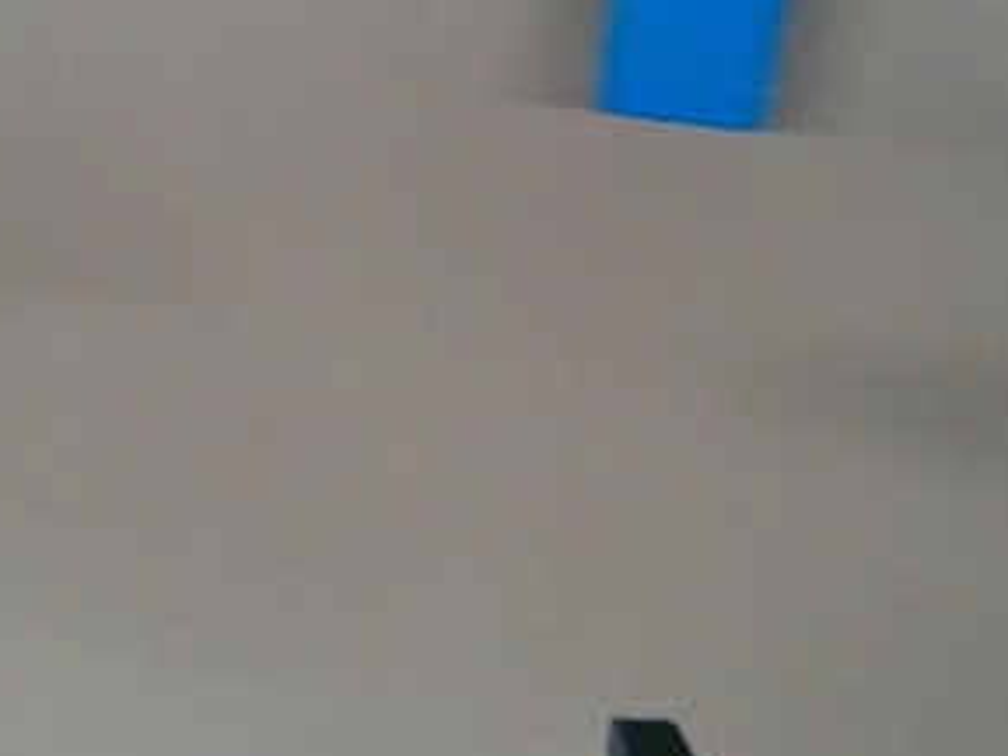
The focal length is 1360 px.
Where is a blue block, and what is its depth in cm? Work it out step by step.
Pixel: (698, 22)
Opposite edges: (606, 29), (780, 51)
Apparent span = sqrt((780 - 606)^2 + (51 - 29)^2) = 175 px
Physical span: about 5.4 cm
Depth = focal length * physical span / apparent span = 1360 * 5.4 / 175 = 42.0 cm
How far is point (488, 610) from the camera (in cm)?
57.0
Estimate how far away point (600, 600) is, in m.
0.55
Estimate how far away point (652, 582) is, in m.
0.55
